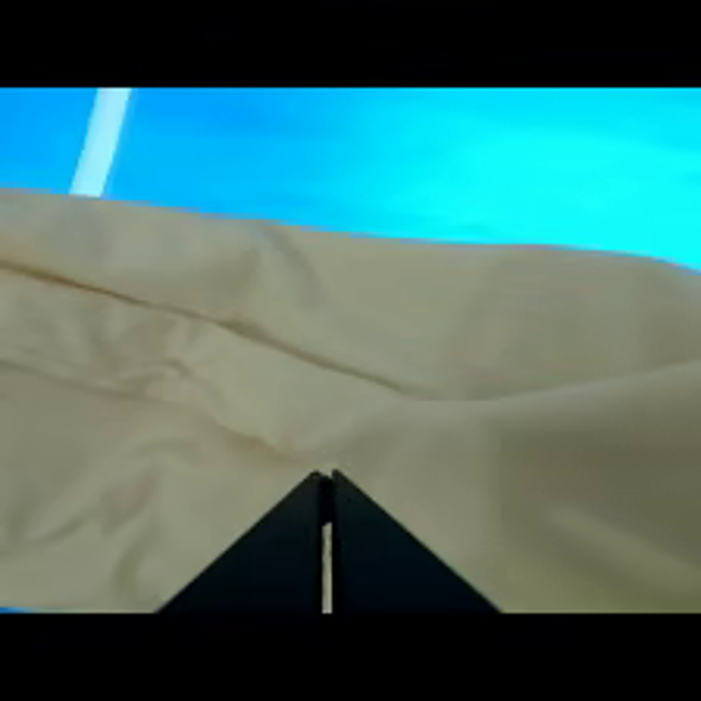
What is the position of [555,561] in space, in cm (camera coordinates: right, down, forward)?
(8.6, 5.9, 24.8)

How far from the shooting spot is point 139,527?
30.2cm

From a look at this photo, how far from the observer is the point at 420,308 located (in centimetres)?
27.8

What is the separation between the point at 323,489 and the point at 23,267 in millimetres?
234

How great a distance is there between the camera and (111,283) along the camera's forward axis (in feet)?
1.036

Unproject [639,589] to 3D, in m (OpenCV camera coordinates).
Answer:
(0.110, 0.066, 0.238)

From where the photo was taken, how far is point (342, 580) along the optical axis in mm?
132

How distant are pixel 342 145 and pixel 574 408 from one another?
0.145m

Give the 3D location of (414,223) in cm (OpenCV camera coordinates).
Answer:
(4.3, -6.7, 28.6)

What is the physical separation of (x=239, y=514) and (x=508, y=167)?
0.562 ft

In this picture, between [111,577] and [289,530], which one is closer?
[289,530]

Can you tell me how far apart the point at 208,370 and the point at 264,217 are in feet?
0.242

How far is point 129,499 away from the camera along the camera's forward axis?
11.99 inches

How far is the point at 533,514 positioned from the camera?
9.90 inches

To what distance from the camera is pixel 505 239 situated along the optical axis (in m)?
0.269

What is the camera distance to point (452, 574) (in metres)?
0.114

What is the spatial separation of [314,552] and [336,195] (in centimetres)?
20.9

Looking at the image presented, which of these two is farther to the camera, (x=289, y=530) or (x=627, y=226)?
(x=627, y=226)

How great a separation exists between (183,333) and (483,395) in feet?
0.422

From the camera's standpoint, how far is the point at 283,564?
11.6 centimetres
